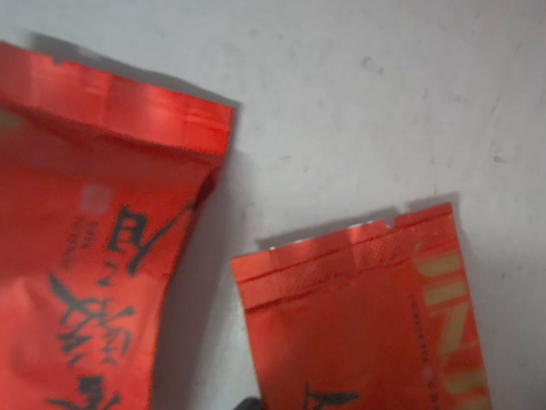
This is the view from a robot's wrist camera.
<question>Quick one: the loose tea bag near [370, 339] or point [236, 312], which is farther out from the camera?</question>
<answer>point [236, 312]</answer>
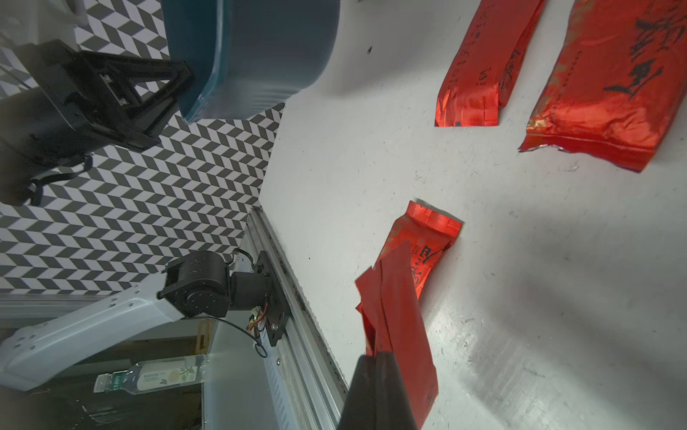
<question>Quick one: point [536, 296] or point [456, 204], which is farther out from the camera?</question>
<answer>point [456, 204]</answer>
